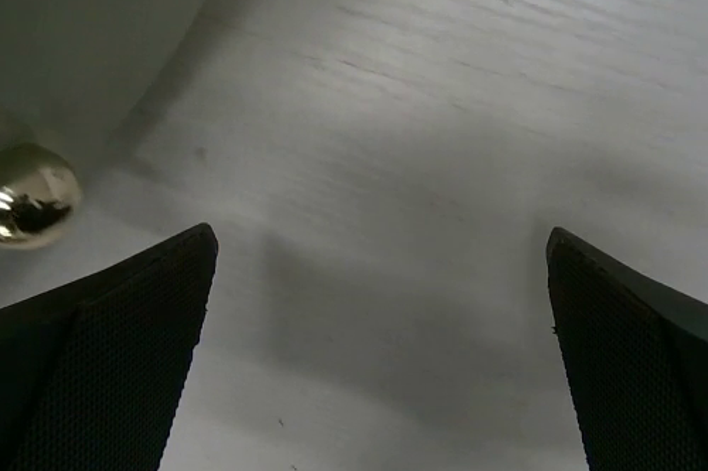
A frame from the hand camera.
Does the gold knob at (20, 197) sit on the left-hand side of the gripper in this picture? Yes
